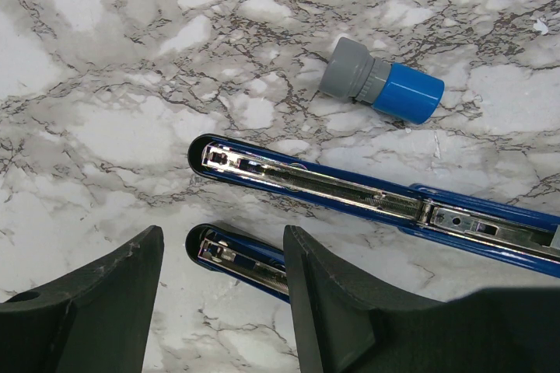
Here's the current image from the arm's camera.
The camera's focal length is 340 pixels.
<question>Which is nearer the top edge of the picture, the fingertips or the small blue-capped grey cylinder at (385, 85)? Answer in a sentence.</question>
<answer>The small blue-capped grey cylinder at (385, 85) is nearer the top of the picture than the fingertips.</answer>
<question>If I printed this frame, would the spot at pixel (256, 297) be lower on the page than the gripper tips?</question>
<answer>Yes.</answer>
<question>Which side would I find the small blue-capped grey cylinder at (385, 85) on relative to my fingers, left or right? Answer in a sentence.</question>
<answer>To line up with the small blue-capped grey cylinder at (385, 85), the gripper must shift right.</answer>
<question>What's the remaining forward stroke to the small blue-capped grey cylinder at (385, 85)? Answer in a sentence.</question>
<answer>The gripper's remaining advance to be level with the small blue-capped grey cylinder at (385, 85) is 82 mm.</answer>
